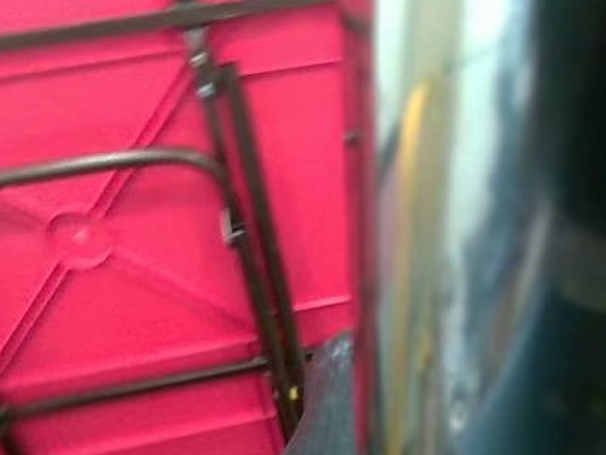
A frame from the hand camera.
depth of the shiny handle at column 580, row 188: 0.097 m
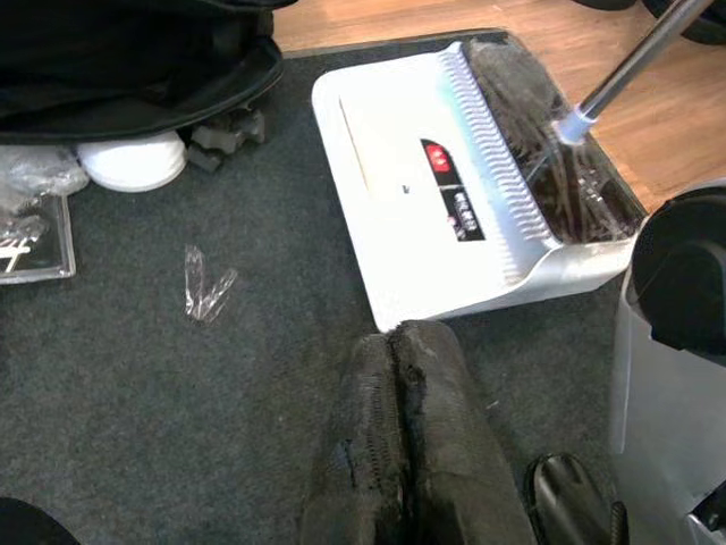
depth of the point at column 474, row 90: 0.419 m
